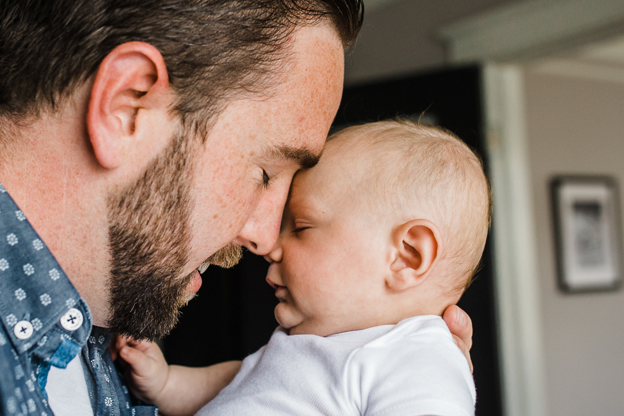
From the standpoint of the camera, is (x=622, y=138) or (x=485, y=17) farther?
(x=622, y=138)

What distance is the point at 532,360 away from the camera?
112 inches

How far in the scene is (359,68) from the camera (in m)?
3.59

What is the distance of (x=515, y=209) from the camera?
2.89 metres

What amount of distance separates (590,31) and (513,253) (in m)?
0.90

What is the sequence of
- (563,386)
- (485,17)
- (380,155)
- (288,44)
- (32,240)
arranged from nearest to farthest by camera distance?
(32,240), (288,44), (380,155), (485,17), (563,386)

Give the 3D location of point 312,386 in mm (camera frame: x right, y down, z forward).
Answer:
(0, 190, 734)

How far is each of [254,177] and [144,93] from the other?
15 centimetres

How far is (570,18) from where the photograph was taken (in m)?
2.67

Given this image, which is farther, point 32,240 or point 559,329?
point 559,329

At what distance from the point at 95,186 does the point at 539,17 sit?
250 centimetres

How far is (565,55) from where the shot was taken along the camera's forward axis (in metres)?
3.62

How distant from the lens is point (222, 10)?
660 millimetres

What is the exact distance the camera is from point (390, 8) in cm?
341

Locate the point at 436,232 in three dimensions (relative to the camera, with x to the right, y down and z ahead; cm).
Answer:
(14, 3, 81)

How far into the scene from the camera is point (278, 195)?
0.79m

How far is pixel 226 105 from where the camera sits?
68cm

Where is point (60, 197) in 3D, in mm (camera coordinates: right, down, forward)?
(-241, -10, 633)

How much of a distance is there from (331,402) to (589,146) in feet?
15.8

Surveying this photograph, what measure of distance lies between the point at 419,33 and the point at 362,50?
1.15 ft

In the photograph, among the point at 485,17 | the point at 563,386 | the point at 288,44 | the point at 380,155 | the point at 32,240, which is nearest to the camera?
the point at 32,240

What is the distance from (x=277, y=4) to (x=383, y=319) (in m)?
0.39
